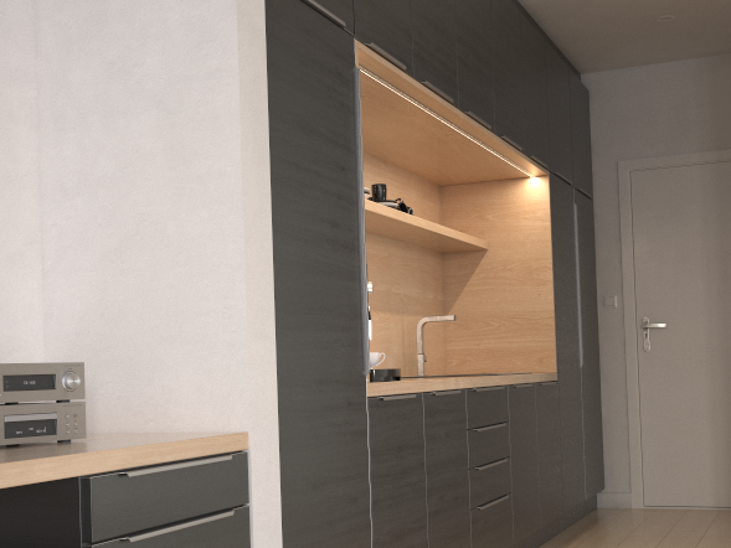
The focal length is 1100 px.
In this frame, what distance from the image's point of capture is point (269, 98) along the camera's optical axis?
2.82 m

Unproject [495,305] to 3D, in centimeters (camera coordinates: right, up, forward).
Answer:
(69, -17, 584)

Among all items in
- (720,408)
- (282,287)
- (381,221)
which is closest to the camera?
(282,287)

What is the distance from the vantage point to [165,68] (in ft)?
9.02

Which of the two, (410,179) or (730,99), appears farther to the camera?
(730,99)

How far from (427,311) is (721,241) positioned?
6.75 ft

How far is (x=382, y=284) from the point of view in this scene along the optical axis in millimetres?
5120

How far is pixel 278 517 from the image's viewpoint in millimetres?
2695

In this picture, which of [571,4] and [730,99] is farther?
[730,99]

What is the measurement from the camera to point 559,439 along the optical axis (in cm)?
566

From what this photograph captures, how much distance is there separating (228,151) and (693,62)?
189 inches

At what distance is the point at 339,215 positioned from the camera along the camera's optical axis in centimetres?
319

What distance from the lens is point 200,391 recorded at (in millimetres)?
2650

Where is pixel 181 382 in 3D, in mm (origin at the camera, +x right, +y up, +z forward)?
(-450, -266, 2672)

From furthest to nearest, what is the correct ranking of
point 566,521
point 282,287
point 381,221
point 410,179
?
point 566,521 → point 410,179 → point 381,221 → point 282,287

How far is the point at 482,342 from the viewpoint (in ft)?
19.2

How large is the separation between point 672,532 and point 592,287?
1.66 meters

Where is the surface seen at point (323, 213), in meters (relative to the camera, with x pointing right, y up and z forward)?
(-0.12, 0.17, 3.08)

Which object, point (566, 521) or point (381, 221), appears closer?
point (381, 221)

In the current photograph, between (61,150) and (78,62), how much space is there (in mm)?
229

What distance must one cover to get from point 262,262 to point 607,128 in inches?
183

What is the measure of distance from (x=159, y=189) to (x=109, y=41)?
0.41m

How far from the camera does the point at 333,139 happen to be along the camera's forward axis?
10.4 feet
